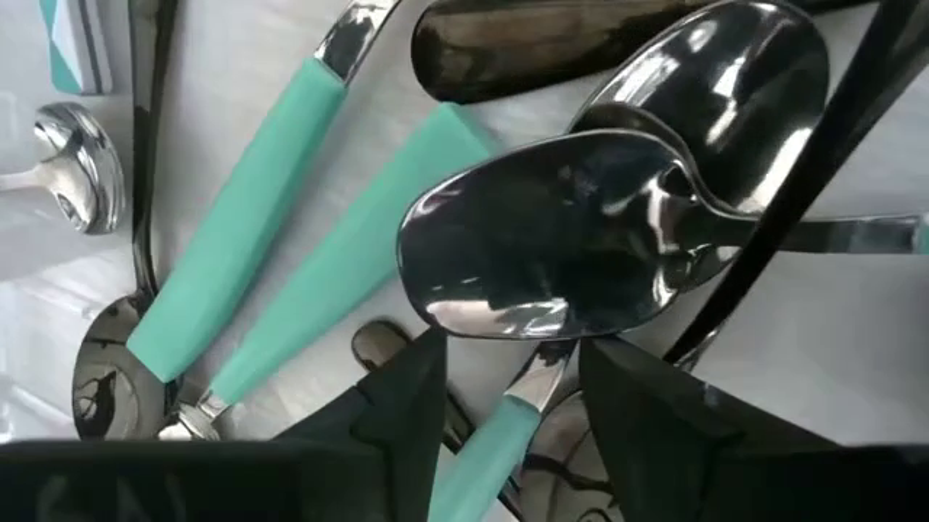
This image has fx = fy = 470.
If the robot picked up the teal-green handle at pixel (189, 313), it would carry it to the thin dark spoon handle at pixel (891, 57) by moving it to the right in the frame.
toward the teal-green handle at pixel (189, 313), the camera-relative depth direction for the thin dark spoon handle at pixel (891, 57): farther
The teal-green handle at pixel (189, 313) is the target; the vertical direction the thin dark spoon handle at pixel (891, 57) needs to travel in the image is down.
